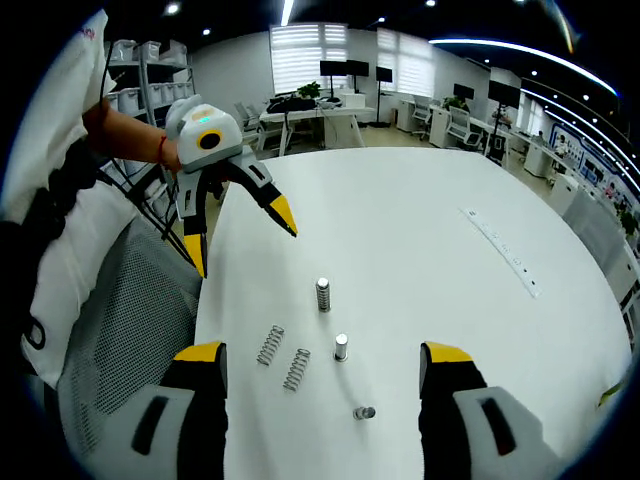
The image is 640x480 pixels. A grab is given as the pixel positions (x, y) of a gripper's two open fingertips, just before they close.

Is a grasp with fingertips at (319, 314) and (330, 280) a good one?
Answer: Yes

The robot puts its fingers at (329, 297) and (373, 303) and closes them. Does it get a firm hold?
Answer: No

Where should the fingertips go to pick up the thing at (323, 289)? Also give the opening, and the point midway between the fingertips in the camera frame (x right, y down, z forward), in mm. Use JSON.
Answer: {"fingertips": [[303, 296], [343, 296]], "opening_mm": 50, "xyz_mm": [-1, 61, 259]}

